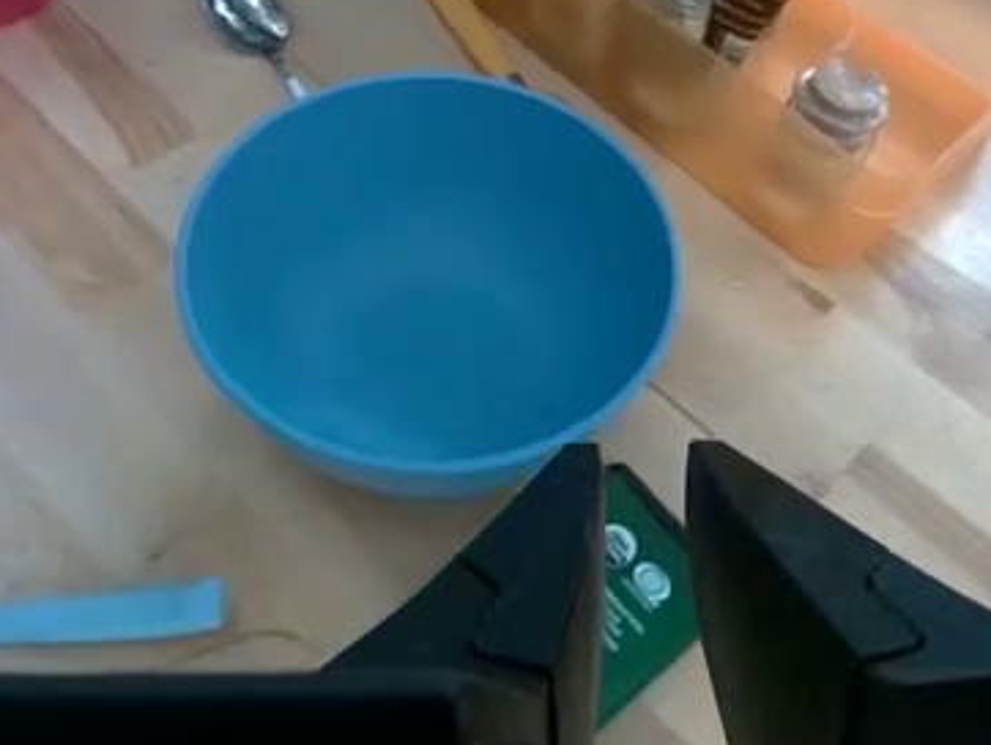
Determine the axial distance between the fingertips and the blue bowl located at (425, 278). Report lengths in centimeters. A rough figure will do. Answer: 22 centimeters more.
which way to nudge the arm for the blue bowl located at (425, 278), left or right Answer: Left, judging by the image.
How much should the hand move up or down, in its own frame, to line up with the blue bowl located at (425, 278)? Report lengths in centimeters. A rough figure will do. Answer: It's 4 centimeters down in the gripper's frame.
